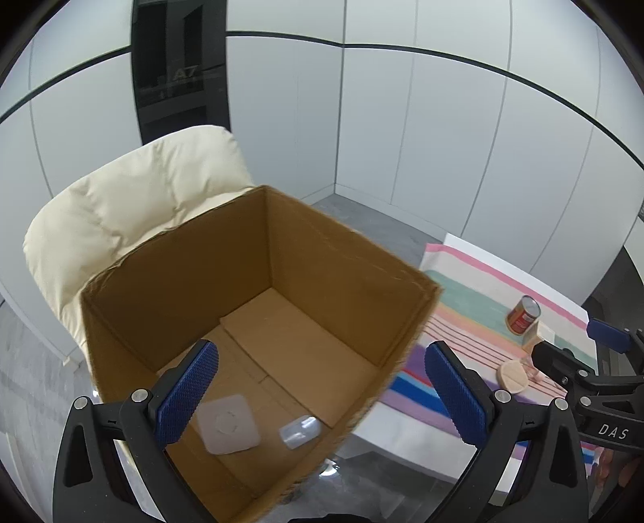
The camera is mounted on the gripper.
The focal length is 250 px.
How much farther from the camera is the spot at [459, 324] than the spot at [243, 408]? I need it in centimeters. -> Around 9.9 cm.
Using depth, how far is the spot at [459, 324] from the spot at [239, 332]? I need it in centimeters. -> Around 39.1 cm.
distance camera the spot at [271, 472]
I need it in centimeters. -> Around 24.8 cm.
